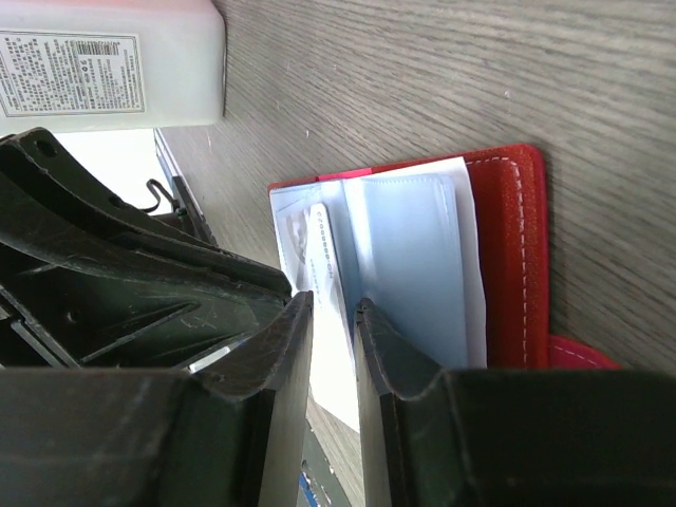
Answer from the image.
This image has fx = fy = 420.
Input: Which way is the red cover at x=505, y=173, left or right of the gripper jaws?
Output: Right.
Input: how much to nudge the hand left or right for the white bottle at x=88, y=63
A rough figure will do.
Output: Left: 5 in.
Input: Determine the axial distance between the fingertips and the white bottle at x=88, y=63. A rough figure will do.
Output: 6 in.
